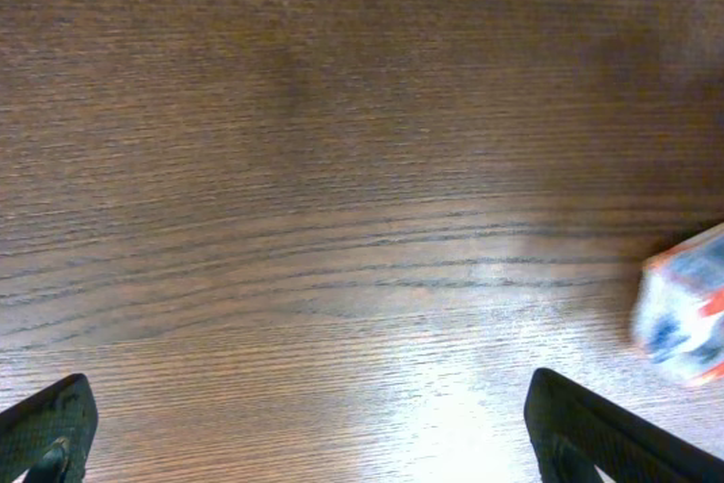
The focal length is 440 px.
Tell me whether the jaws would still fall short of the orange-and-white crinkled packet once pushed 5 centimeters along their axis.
Yep.

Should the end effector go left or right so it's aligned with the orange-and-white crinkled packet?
Right.

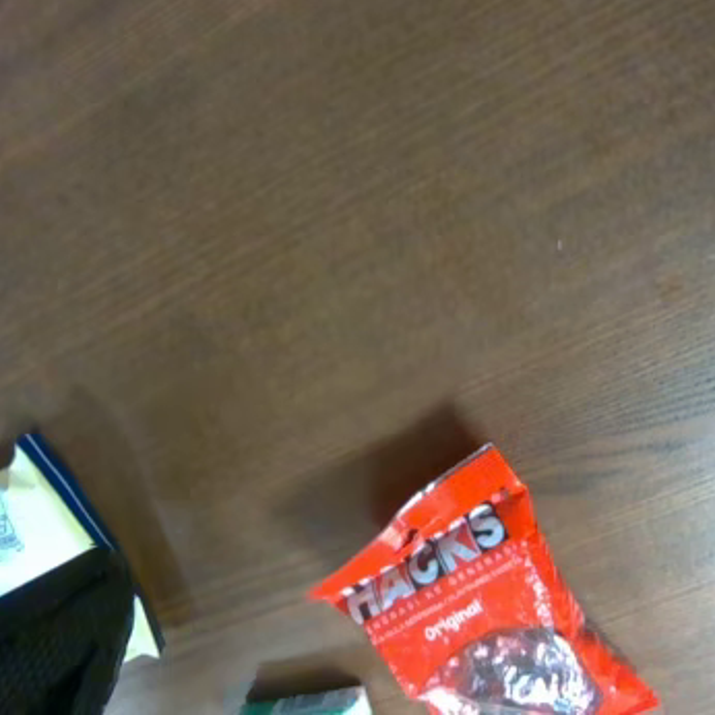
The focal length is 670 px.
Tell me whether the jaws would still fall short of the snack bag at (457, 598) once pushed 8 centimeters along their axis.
Yep.

